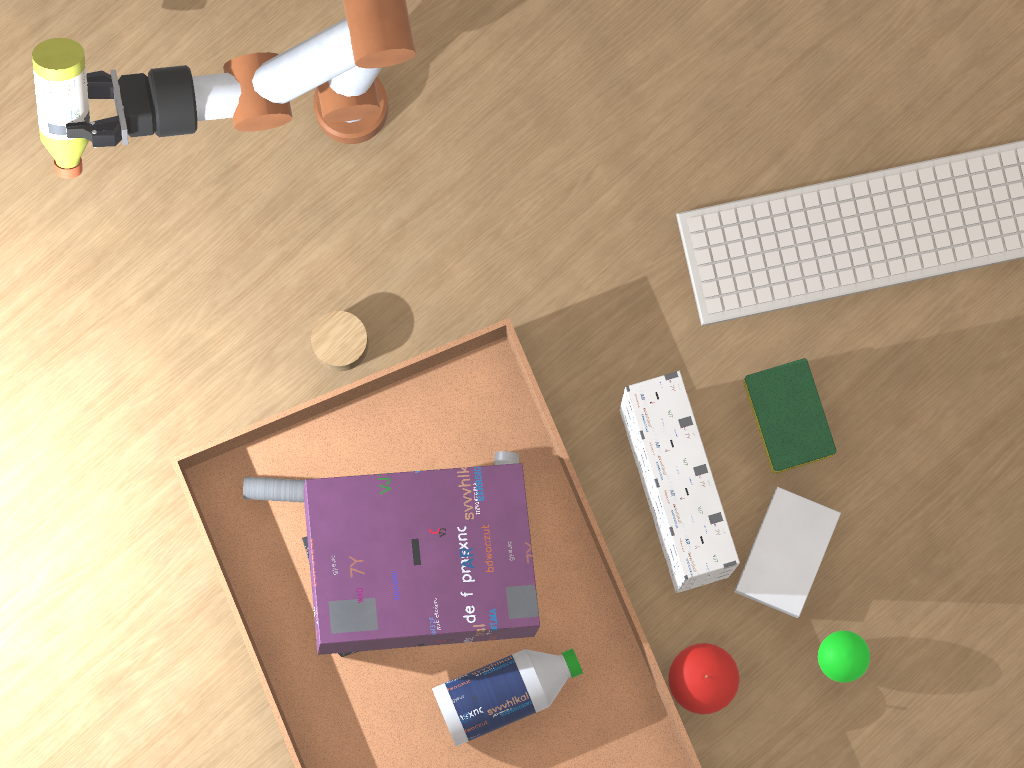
### quick q: the sponge at [789, 416] under 5.8 meters from the cam? (Y/N)
Y.

### Does the ball at [843, 656] sit beyond the 4 meters mark from the camera? (Y/N)
N.

### please estimate depth for the keyboard at [856, 233]
3.24 meters.

### How far do you reckon point [590, 384] is from the ball at [843, 656]?
0.41 meters.

### In this photo, does the box at [678, 482] lie less than 4.5 meters from the point the shot was taken from? (Y/N)
Y.

